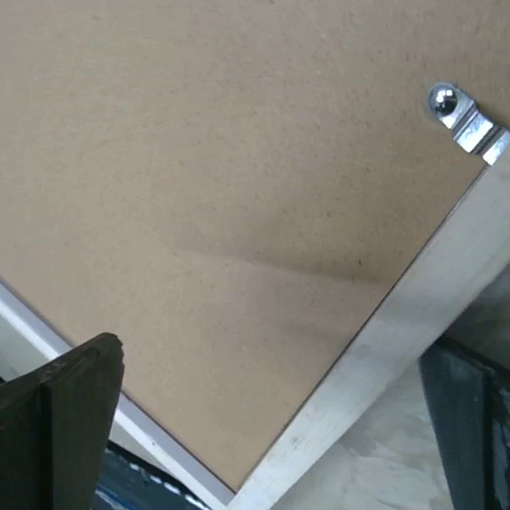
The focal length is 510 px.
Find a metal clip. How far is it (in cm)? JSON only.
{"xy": [481, 135], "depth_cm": 10.8}
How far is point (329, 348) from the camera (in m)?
0.17
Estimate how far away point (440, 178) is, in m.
0.12
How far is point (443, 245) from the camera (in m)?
0.12
